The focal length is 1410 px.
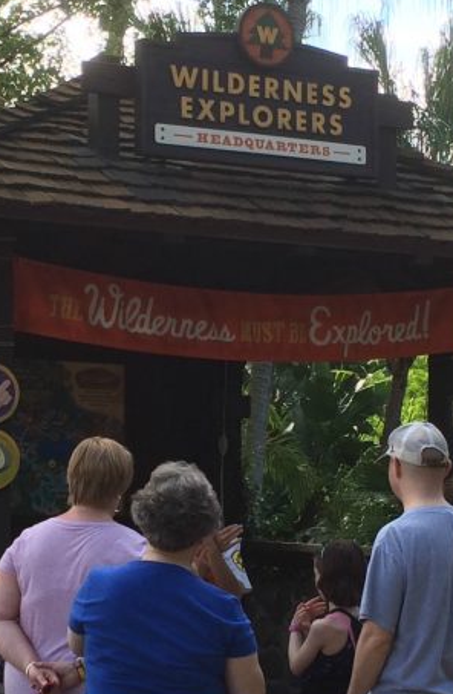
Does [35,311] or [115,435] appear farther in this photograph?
[115,435]

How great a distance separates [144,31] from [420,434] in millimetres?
21034

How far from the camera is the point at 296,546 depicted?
9.96 metres

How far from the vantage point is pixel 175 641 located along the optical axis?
4.05m

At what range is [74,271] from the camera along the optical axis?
26.1ft

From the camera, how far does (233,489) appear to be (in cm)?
1068

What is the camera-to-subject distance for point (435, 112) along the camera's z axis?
21.3m

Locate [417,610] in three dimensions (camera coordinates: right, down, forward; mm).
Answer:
(609, 839, 4456)

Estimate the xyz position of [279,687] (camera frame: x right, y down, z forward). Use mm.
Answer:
(331, 2131, 8739)

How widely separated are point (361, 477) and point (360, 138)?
7.51 metres

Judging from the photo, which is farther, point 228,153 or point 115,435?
point 115,435

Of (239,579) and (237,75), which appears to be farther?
(237,75)

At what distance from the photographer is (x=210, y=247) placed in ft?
31.0

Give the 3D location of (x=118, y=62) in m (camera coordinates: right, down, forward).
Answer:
(-0.62, -1.63, 8.32)

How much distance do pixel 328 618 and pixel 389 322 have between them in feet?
11.6

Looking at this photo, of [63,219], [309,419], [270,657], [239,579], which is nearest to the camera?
[239,579]

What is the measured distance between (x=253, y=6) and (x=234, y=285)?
7.57ft

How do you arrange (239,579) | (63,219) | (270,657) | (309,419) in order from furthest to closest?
(309,419) → (270,657) → (63,219) → (239,579)

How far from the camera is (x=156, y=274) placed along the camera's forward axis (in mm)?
9913

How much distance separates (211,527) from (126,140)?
178 inches

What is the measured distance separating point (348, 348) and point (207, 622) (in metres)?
5.03

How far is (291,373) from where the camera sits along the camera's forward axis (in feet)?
61.7

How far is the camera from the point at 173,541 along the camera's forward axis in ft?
13.6
